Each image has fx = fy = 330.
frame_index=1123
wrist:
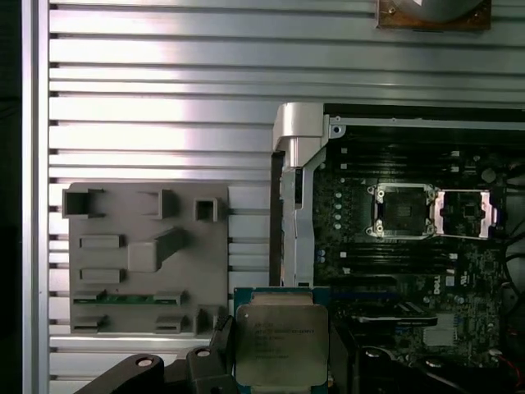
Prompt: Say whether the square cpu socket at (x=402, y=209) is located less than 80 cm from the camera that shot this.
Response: yes

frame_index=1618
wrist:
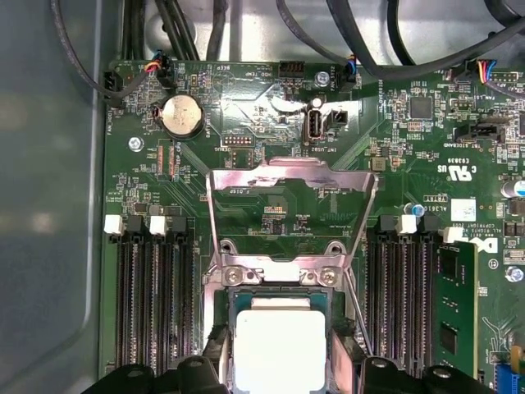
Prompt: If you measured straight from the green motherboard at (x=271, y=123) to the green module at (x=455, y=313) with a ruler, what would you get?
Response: 12.3 cm

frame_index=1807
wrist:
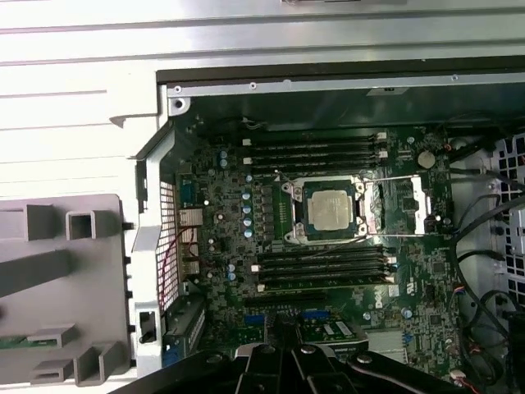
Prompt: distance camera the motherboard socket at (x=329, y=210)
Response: 35.8 cm

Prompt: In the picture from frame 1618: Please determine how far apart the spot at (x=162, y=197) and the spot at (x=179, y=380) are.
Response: 9.4 cm

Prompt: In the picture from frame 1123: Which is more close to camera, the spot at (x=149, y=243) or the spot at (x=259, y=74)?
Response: the spot at (x=149, y=243)

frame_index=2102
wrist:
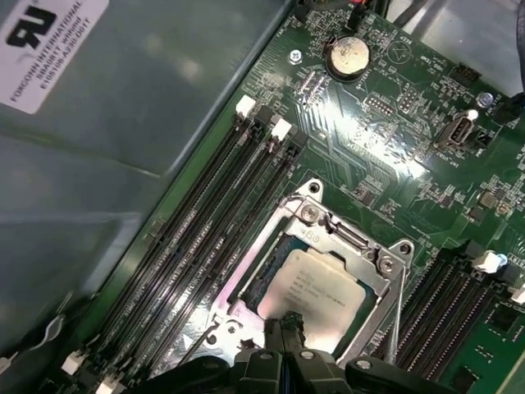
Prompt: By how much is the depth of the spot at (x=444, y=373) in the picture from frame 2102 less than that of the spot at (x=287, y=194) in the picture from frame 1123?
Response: 14.9 cm

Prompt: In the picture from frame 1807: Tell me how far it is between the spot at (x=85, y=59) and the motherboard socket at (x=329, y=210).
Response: 33.7 cm

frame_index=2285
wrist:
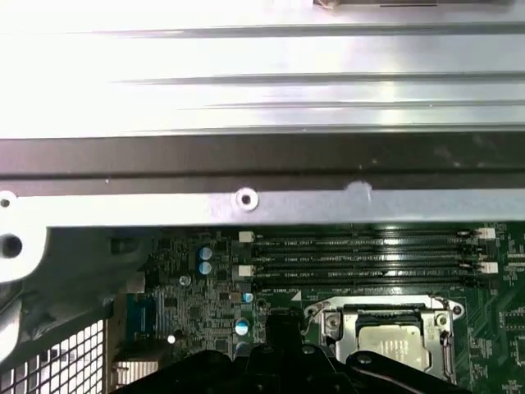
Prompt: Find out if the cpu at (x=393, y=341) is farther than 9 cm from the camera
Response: yes

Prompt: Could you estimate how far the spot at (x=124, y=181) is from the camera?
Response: 6.7 cm

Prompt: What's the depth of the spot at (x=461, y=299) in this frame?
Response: 21.1 cm

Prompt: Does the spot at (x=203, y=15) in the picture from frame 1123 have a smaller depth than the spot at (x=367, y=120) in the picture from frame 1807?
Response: no

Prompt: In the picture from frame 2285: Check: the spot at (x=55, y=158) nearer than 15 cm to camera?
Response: yes

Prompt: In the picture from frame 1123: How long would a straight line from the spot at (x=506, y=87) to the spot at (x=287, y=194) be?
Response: 38.9 cm

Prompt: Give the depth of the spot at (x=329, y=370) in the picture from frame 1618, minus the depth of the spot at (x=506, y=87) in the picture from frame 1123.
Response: -30.0 cm

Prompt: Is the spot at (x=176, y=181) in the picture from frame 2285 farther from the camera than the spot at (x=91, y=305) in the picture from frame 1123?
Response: no

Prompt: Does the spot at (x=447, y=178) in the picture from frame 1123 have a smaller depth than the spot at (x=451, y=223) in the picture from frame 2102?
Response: no

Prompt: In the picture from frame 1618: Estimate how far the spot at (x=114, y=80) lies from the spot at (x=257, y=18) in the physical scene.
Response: 8.6 cm

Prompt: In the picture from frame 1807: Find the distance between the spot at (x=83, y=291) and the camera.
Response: 37.0 cm

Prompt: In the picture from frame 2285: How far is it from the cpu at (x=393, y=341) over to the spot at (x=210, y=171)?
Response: 18.8 cm

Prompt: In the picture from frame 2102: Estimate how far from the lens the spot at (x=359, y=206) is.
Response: 16.8 cm

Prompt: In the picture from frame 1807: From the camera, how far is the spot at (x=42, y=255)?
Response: 33.2 cm

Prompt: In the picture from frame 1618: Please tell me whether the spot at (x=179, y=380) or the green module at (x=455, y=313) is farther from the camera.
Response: the green module at (x=455, y=313)

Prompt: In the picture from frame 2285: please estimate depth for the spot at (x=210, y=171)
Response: 6.6 cm

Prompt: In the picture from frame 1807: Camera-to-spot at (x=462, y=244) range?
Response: 38.2 cm

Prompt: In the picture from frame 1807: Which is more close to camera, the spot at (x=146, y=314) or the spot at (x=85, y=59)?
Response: the spot at (x=146, y=314)

